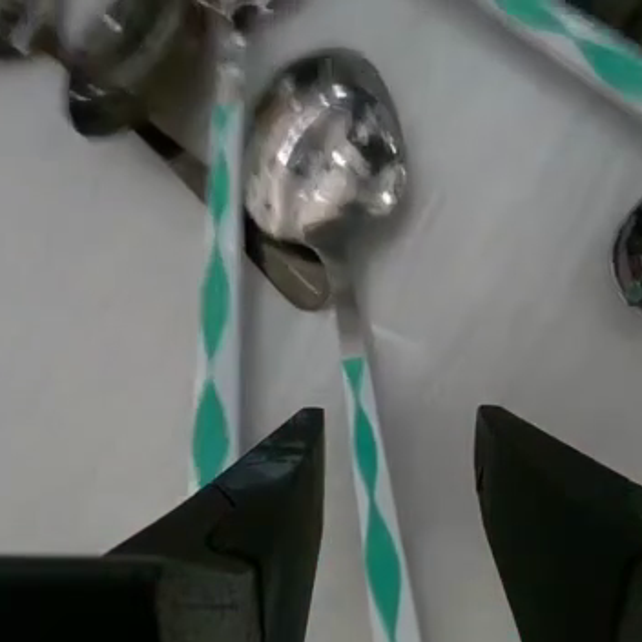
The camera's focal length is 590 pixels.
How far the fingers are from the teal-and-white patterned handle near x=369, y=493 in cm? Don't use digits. six centimetres
